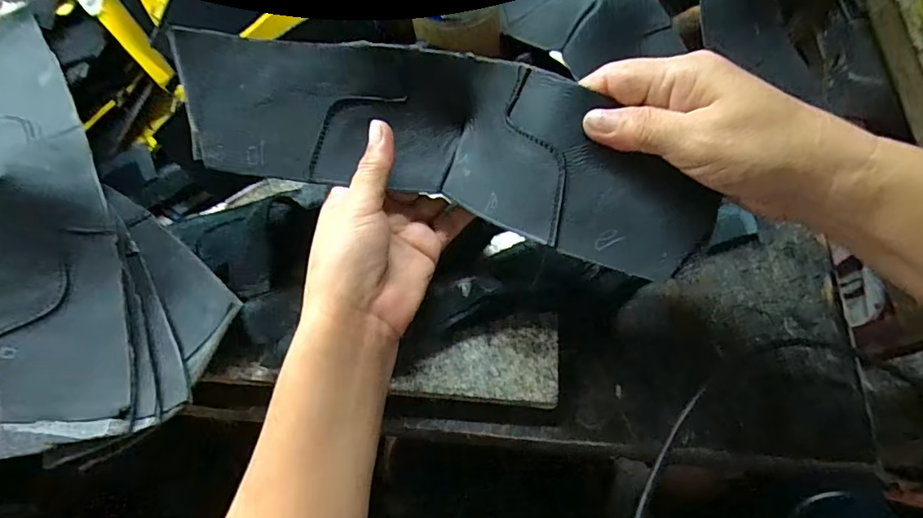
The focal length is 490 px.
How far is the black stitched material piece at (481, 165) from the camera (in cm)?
28.3
